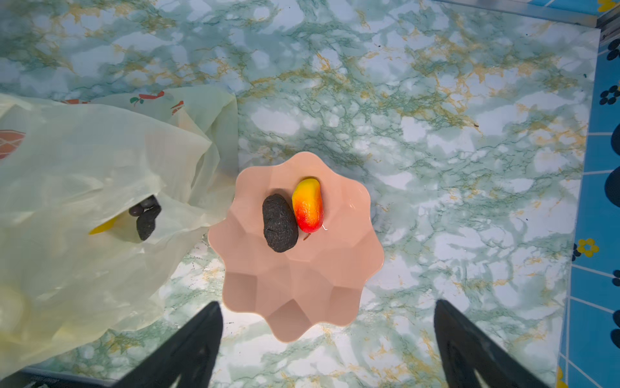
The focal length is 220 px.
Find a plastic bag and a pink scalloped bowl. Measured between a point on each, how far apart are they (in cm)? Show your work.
Plastic bag: pixel (87, 158), depth ≈ 12.5 cm
Pink scalloped bowl: pixel (300, 286), depth ≈ 35.5 cm
Gap across the image ≈ 19.2 cm
Depth gap = 35.5 - 12.5 = 23.0 cm
Distance = √(gap across the image² + depth gap²) = √(19.2² + 23.0²) = 30.0 cm
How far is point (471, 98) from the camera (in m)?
0.379
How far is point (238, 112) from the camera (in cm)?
37.8
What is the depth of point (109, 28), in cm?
37.9
